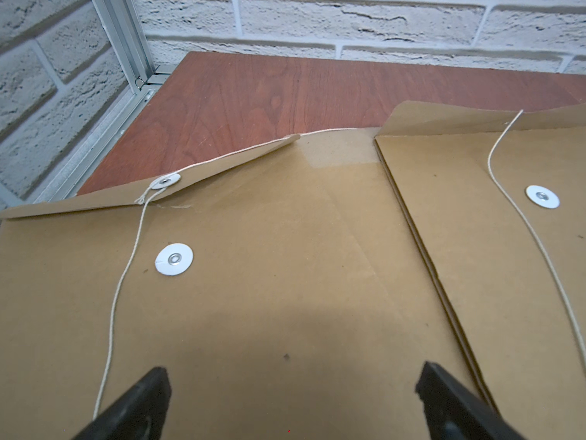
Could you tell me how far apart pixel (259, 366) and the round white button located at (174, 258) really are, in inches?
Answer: 3.6 inches
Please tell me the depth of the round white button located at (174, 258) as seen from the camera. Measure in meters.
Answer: 0.182 meters
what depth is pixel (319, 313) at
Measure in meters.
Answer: 0.157 meters
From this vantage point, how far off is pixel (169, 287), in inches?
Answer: 6.7 inches
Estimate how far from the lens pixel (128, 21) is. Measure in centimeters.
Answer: 34.3 centimeters
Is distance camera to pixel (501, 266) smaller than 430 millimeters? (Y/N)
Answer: Y
